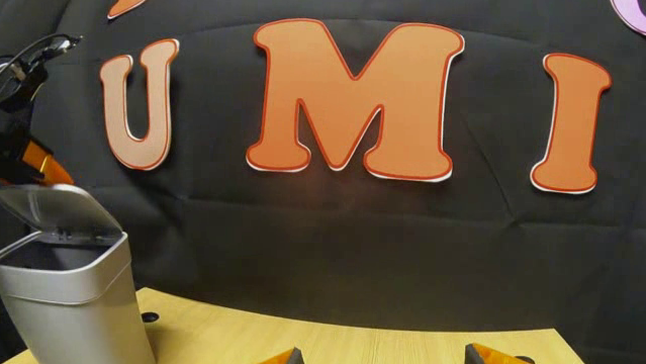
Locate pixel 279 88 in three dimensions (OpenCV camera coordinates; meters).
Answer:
(-0.077, -0.180, 0.523)

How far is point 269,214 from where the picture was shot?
57.5cm

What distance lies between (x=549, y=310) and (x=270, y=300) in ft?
1.951

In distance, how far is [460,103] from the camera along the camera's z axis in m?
0.467

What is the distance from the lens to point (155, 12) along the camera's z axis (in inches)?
22.46

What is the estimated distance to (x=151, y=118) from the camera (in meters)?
0.588

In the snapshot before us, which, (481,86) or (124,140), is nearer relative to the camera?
(481,86)

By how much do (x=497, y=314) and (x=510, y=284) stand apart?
8.5 cm

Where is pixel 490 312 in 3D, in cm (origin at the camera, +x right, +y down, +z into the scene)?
(32.7, 29.2, 52.4)

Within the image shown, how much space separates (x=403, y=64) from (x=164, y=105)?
45.7cm

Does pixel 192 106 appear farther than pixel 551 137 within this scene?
Yes

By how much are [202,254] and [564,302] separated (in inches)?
30.54

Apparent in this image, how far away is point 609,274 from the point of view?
0.442 m

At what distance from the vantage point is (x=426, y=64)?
0.465 metres

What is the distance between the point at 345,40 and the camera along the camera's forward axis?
491 millimetres

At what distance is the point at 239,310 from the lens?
25.69 inches

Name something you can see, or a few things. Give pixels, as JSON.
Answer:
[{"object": "silver garbage bin", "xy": [73, 313]}]
